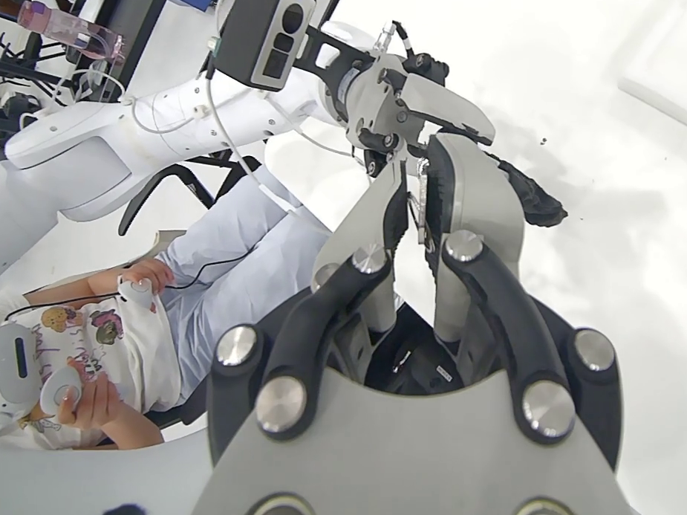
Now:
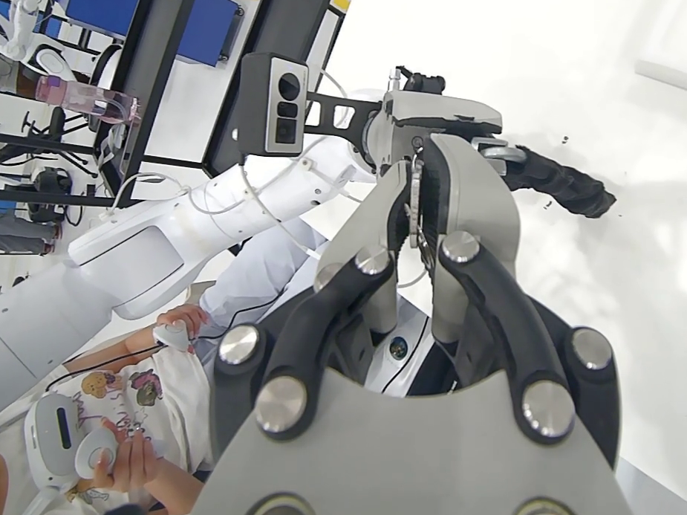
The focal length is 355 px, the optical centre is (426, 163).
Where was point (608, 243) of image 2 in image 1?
[568, 243]
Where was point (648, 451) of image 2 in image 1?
hidden
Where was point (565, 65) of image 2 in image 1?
[555, 70]
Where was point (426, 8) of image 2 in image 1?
out of view
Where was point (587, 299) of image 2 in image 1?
[540, 291]
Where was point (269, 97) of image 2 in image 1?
moved
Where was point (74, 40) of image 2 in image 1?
out of view
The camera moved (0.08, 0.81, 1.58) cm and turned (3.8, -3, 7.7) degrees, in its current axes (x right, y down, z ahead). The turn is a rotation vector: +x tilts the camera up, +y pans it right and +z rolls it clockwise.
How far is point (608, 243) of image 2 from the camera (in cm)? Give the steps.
Same point in image 1: (568, 243)
Lens distortion: small
With the camera's turn undone = (568, 243) rotated by (-3.8, 3, -7.7) degrees = (604, 248)
Disparity in y = 248 - 243 = 5 px, too small to triangulate
Estimated depth ≈ 39.2 cm
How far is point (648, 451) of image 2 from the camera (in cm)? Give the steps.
Same point in image 1: hidden, so can't triangulate
Estimated depth ≈ 33.8 cm
